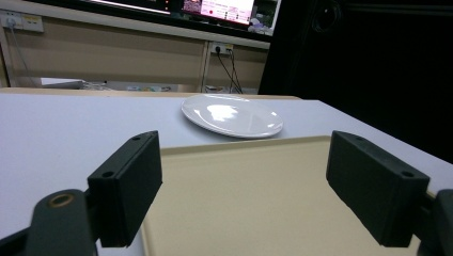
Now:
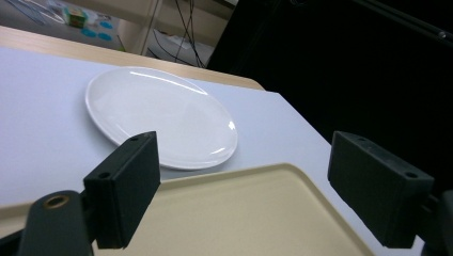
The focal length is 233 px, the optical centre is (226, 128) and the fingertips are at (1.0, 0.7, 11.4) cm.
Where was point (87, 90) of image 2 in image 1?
[181, 105]
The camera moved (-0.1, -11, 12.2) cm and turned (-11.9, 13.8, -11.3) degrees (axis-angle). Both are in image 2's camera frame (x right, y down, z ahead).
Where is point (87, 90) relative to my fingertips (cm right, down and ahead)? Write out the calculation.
Same point in image 1: (181, 105)
Lens distortion: small
Corrected for the turn = (181, 105) rotated by (11.9, -13.8, 11.3) degrees = (126, 35)
Disparity in y = 35 − 90 = -55 px
Pixels from centre = 35 − 128 = -93 px
Depth = (focal length × move down − pixels from centre × move ahead) / disparity = (233 × (-11) − (-93) × 12.2) / (-55) = (-2563 − (-1134.6)) / (-55) = -1428.4 / (-55) = 26.0 cm
Right of the camera ≈ -15.7 cm
Down from the camera ≈ -4.3 cm
From the fingertips = (right, down, depth) − fingertips = (-15.7, -4.3, 26.0) − (1.0, 0.7, 11.4) = (-16.7, -5.0, 14.6) cm
Between the fingers? no
